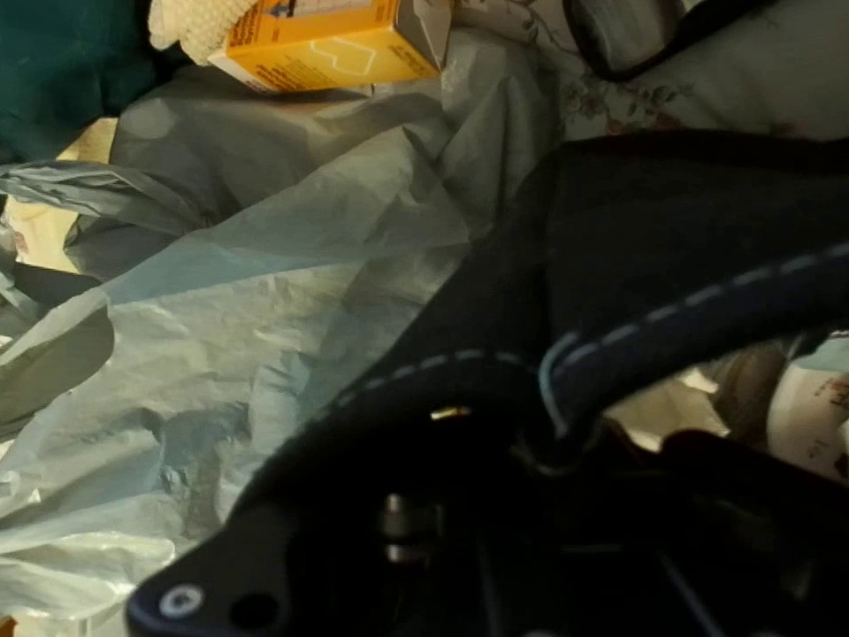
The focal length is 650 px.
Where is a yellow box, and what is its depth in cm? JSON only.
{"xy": [307, 45], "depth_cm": 33.5}
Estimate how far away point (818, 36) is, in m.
0.262
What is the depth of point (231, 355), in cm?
29.3
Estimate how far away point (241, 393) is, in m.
0.296
